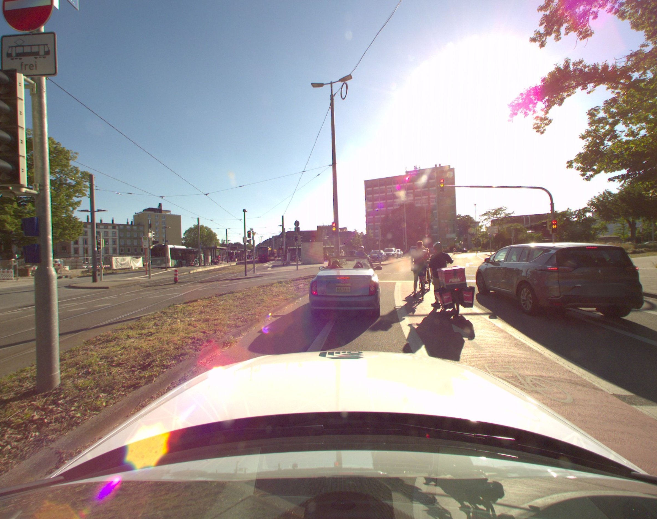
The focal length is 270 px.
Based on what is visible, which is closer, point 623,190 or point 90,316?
point 90,316

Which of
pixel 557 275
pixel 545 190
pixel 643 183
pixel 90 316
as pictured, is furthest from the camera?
pixel 545 190

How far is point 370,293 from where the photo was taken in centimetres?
586

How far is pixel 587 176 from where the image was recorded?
10.9m

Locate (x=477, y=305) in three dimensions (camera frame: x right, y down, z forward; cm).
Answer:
(408, 123, 720)

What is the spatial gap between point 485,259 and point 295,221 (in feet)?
62.1

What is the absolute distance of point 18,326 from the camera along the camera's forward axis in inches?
266

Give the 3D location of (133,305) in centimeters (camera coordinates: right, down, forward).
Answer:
(-659, 151, 936)

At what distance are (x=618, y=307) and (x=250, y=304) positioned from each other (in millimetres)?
8444

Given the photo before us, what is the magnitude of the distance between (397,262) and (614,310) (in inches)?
958

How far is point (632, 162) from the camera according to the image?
39.9ft

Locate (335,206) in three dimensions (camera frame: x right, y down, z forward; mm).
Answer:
(430, -3234, 16458)

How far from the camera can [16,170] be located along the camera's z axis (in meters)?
2.60

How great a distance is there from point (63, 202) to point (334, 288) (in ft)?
166

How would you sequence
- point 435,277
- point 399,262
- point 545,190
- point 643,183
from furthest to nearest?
point 399,262
point 545,190
point 643,183
point 435,277

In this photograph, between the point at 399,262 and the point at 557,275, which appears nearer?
the point at 557,275

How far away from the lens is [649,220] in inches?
542

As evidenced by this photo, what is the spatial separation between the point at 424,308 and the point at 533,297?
7.71 ft

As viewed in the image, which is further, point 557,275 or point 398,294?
point 398,294

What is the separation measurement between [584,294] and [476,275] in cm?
420

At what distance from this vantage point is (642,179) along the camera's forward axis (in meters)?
11.5

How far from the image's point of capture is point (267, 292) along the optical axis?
9337 millimetres

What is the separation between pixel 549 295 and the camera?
5.38 metres
